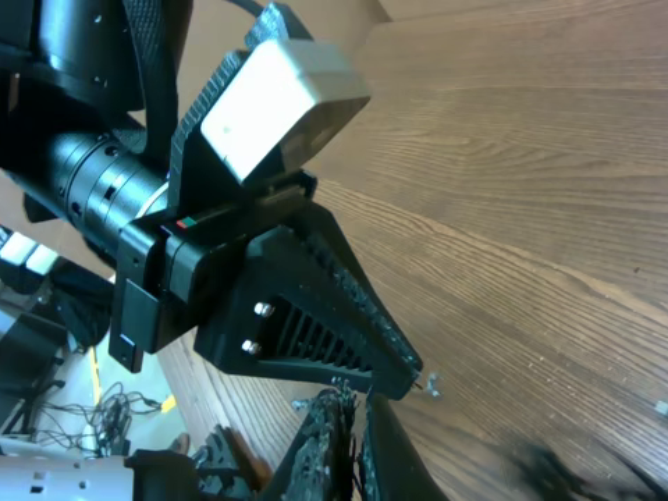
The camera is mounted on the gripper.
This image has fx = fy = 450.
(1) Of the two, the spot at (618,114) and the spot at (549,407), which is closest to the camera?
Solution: The spot at (549,407), it seems.
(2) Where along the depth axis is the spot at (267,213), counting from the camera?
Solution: Its depth is about 17.5 cm.
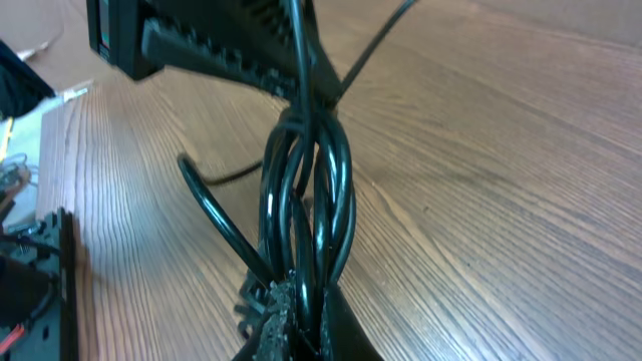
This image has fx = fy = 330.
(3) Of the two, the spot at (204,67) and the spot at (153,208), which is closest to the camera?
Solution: The spot at (204,67), it seems.
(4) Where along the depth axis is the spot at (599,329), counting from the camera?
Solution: Its depth is about 24.5 cm.
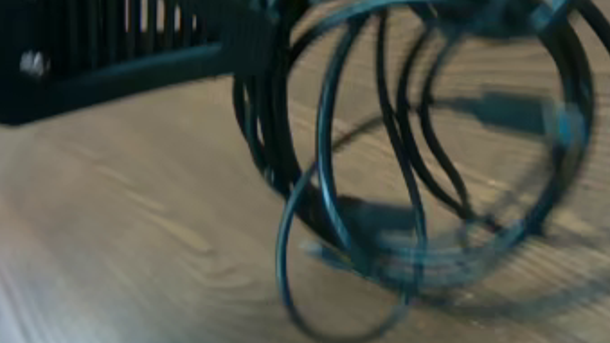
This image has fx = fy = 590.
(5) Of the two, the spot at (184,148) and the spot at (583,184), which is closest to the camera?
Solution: The spot at (583,184), it seems.
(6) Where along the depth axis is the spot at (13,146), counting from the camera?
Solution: Its depth is about 87.0 cm.
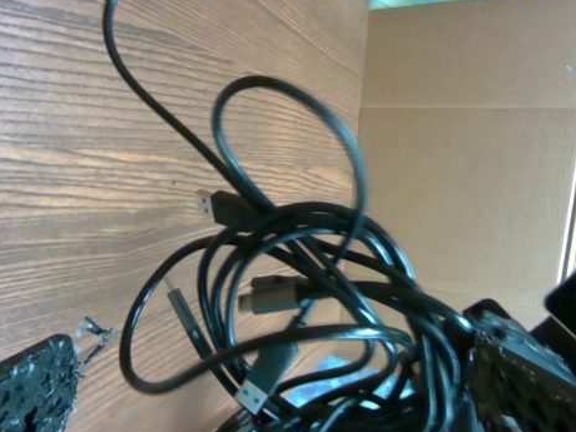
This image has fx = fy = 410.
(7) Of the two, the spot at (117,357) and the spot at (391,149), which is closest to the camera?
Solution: The spot at (117,357), it seems.
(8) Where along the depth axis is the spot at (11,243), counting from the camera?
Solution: Its depth is about 28.6 cm.
